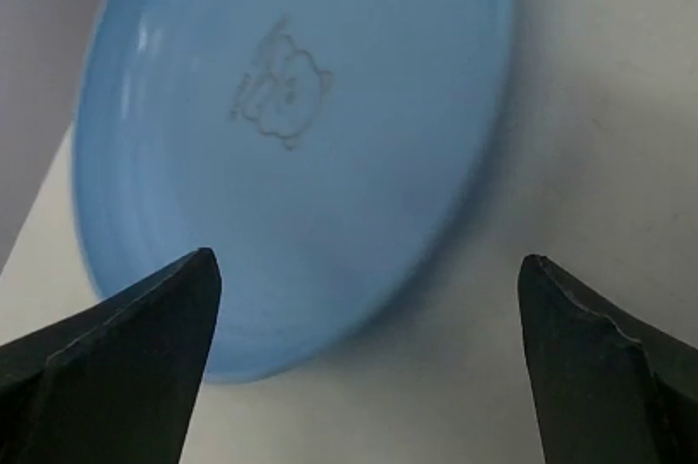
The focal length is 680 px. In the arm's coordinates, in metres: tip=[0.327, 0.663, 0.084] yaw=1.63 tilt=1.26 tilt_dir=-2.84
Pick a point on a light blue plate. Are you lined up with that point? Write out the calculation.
Light blue plate: at (301, 103)
Where the gripper would land if it went straight down: (467, 296)
Offset right in the picture ≈ -0.059 m
Offset up in the picture ≈ 0.070 m
Picture right, in the arm's axes = (cos(yaw), sin(yaw)) = (cos(1.63), sin(1.63)) = (-0.059, 0.998)
Picture up, in the arm's axes = (-sin(yaw), cos(yaw)) = (-0.998, -0.059)
Move = offset right × picture right + offset up × picture up = -0.059 × (-0.059, 0.998) + 0.070 × (-0.998, -0.059) = (-0.066, -0.063) m
Target = tip + move = (0.327, 0.663) + (-0.066, -0.063) = (0.261, 0.600) m
Distance to move = √((-0.066)² + (-0.063)²) = 0.091 m
Lined up (within 0.02 m)? 0.091 ≥ 0.02, so no
